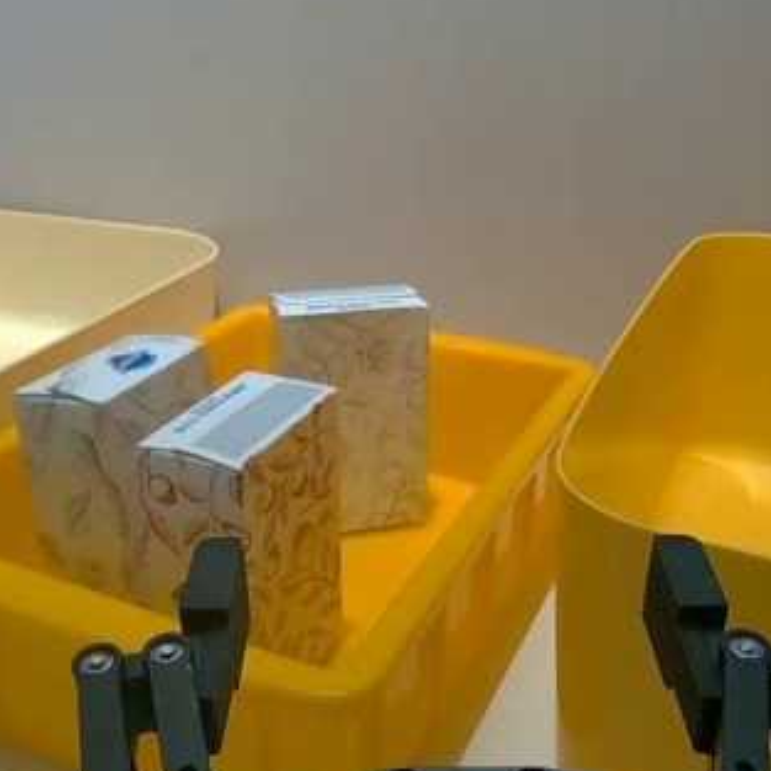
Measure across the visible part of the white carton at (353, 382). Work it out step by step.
True size: about 10.2 cm
Edges: (348, 288), (361, 527)
Size in pixels = sqrt((361 - 348)^2 + (527 - 288)^2) = 239 px
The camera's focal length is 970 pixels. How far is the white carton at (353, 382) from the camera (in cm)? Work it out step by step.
Depth = focal length * true size / size in pixels = 970 * 10.2 / 239 = 41.4 cm
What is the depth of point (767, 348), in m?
0.47
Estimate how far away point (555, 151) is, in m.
0.48
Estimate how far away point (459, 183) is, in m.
0.51
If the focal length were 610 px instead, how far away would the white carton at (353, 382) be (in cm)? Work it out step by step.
Depth = focal length * true size / size in pixels = 610 * 10.2 / 239 = 26.0 cm
